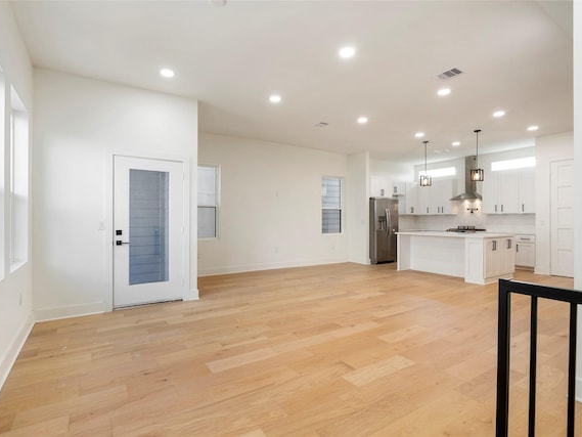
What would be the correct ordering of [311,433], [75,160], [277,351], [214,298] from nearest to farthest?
[311,433]
[277,351]
[75,160]
[214,298]

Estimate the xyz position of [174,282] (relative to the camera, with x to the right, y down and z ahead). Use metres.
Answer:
(-1.70, 0.94, 4.29)

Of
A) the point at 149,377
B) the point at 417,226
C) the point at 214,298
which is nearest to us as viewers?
the point at 149,377

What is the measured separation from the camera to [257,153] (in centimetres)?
687

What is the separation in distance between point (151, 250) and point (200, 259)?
2.02m

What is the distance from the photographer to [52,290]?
3.49m

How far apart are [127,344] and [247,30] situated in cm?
322

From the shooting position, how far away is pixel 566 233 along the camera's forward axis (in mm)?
6296

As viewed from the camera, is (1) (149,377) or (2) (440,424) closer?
(2) (440,424)

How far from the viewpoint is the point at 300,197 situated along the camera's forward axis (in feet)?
24.7

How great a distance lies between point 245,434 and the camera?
1.67 metres

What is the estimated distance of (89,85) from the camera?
3.74m

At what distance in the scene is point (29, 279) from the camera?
10.7ft

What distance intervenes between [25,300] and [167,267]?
1580 mm

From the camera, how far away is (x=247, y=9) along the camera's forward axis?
2.58m

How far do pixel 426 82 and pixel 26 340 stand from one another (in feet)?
17.7

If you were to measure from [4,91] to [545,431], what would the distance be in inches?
175

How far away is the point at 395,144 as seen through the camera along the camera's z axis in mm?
7358

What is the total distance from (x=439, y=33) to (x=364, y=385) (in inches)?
125

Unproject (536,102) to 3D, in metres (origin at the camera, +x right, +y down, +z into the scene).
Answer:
(3.68, -1.73, 4.67)

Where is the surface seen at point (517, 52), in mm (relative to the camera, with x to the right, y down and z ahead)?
(2387, -1753, 3284)

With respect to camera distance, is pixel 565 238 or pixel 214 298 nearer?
pixel 214 298

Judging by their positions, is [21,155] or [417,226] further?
[417,226]
